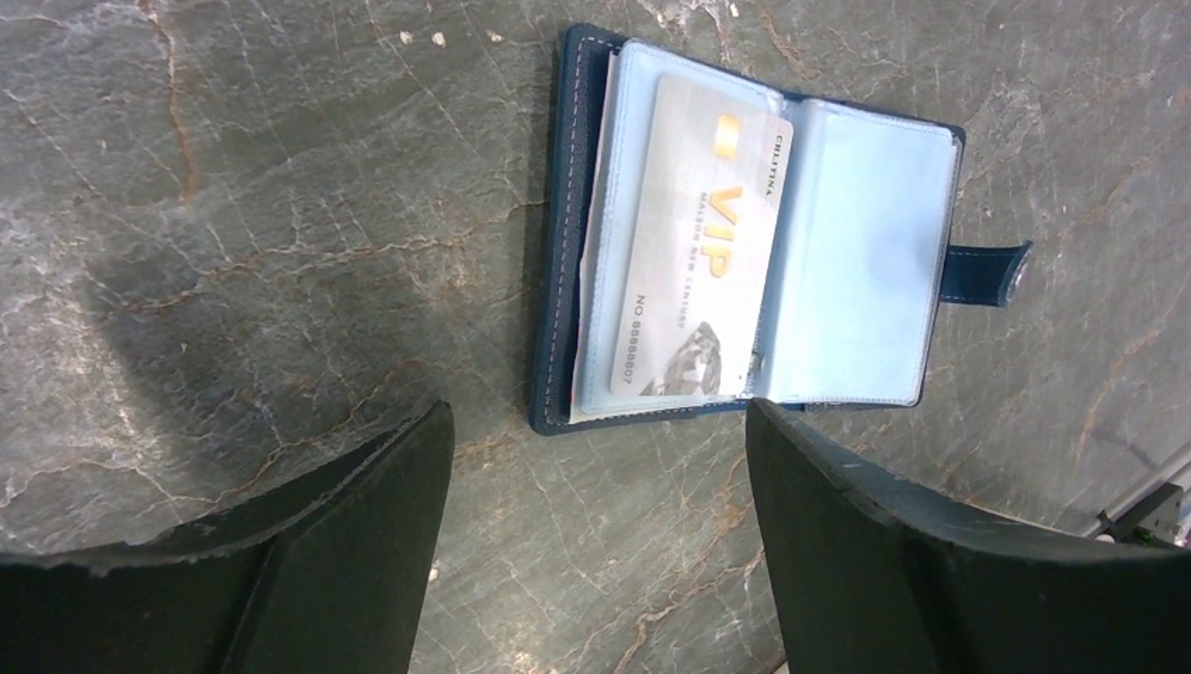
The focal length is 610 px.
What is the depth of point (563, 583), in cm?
18.3
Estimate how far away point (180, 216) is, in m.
0.117
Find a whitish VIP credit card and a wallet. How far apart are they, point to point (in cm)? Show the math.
Whitish VIP credit card: pixel (721, 143), depth: about 16.9 cm
Wallet: pixel (754, 260), depth: about 18.5 cm
Offset across the image: about 3.3 cm
Depth offset = 18.5 - 16.9 = 1.6 cm
Total distance = sqrt(offset across the image^2 + depth offset^2) = sqrt(3.3^2 + 1.6^2) = 3.7 cm
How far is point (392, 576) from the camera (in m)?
0.104
